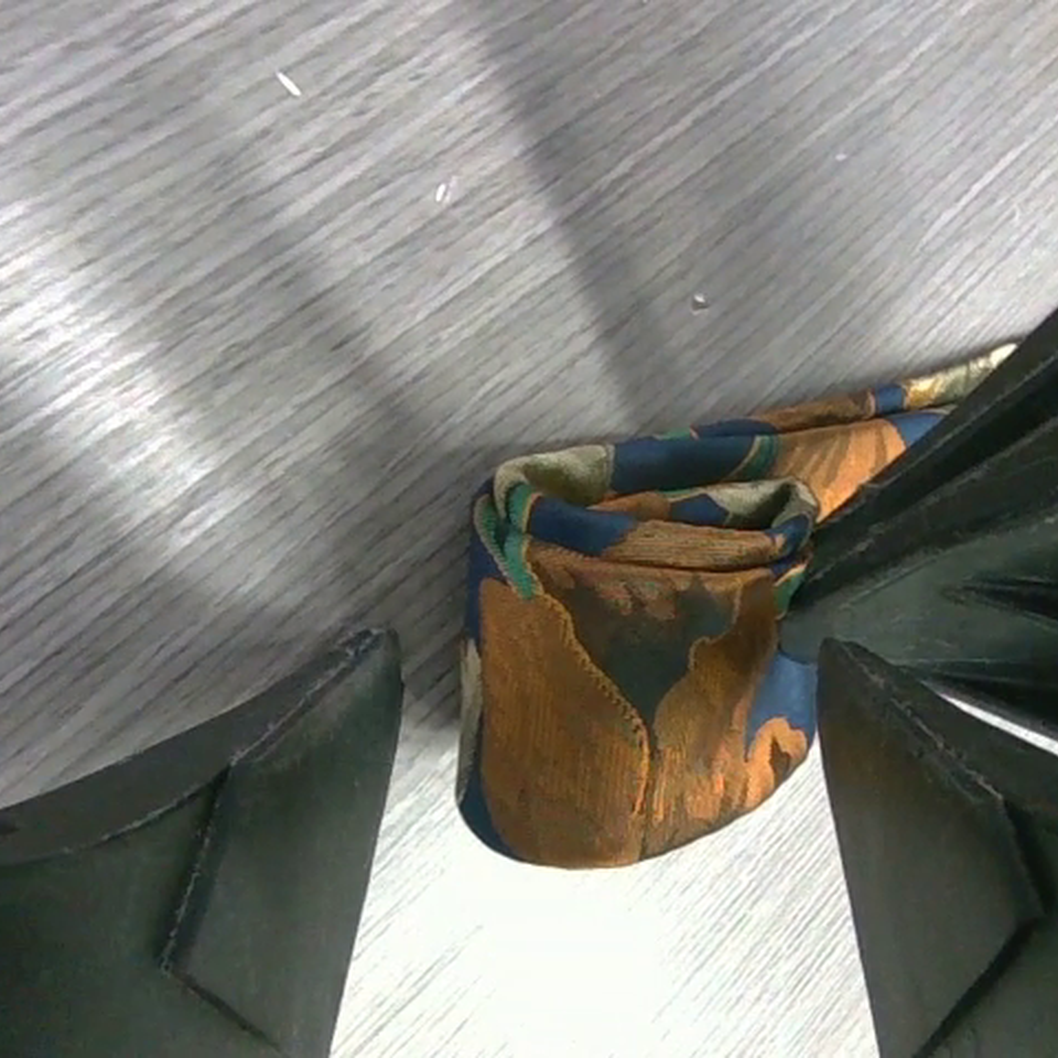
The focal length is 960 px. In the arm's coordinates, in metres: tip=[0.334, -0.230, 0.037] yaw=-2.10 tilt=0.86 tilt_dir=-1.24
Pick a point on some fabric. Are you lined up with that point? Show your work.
Fabric: at (642, 538)
Where the gripper would land, going straight down: (603, 648)
Error right in the picture ≈ 0.001 m
Error up in the picture ≈ 0.019 m
Picture right, in the arm's axes = (cos(yaw), sin(yaw)) = (cos(-2.10), sin(-2.10)) = (-0.505, -0.863)
Picture up, in the arm's axes = (-sin(yaw), cos(yaw)) = (0.863, -0.505)
Move = error right · picture right + error up · picture up = 0.001 · (-0.505, -0.863) + 0.019 · (0.863, -0.505) = (0.016, -0.010) m
New position = tip + move = (0.334, -0.230) + (0.016, -0.010) = (0.350, -0.240) m
Length of the move = √(0.016² + (-0.010)²) = 0.019 m
Lined up (within 0.02 m)? 0.019 < 0.02, so yes
